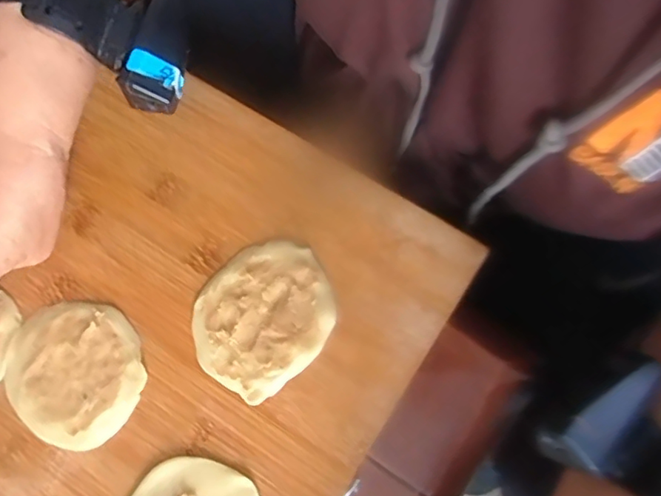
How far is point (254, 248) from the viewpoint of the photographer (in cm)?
32.2

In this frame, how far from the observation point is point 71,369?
1.010 feet

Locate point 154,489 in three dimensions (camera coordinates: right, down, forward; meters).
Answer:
(-0.096, 0.132, 0.293)

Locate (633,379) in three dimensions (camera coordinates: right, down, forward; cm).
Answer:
(15.5, 6.7, 27.3)

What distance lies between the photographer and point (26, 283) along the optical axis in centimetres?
32.5

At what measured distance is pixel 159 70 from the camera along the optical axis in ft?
0.993

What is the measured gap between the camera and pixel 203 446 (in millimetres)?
300

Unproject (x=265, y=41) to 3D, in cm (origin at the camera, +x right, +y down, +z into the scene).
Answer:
(-5.6, -17.8, 46.1)

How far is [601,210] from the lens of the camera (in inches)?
11.00

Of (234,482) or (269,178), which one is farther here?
(269,178)

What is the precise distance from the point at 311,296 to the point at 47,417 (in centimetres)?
16.3

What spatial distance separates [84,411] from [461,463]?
0.219m

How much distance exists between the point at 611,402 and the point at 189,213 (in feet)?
0.843

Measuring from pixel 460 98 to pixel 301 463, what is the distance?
0.215m

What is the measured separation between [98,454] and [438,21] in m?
0.291

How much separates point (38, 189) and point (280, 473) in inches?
7.89

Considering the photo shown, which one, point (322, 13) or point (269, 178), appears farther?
point (269, 178)

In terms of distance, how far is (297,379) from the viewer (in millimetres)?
306

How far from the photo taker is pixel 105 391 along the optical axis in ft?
0.999

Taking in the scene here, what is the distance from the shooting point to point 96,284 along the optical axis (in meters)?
0.323
